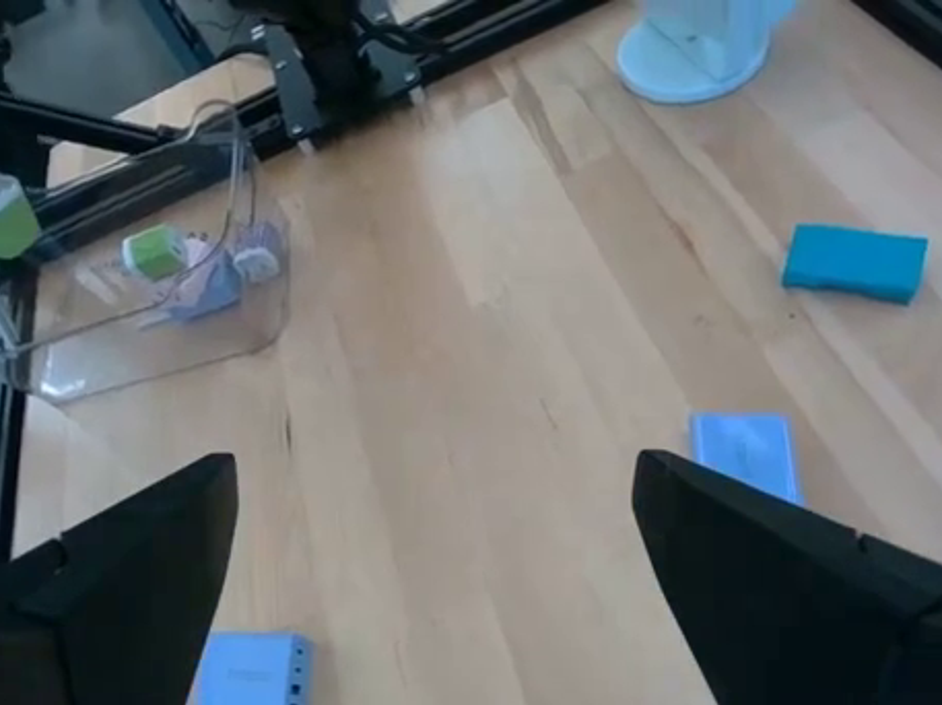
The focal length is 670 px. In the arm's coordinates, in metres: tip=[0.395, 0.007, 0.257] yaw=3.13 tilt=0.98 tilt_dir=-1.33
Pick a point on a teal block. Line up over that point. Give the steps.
Teal block: at (858, 260)
Where the gripper would land: (597, 689)
Error right in the image: about 0.178 m
Error up in the image: about 0.206 m
Image right, in the arm's axes = (cos(yaw), sin(yaw)) = (cos(3.13), sin(3.13)) = (-1.000, 0.012)
Image up, in the arm's axes = (-sin(yaw), cos(yaw)) = (-0.012, -1.000)
Move = error right * image right + error up * image up = 0.178 * (-1.000, 0.012) + 0.206 * (-0.012, -1.000) = (-0.180, -0.204) m
Goal = tip + move = (0.395, 0.007) + (-0.180, -0.204) = (0.215, -0.197) m
Length of the move = sqrt((-0.180)^2 + (-0.204)^2) = 0.272 m
Lined up before moving (within 0.02 m)? 0.272 >= 0.02, so no
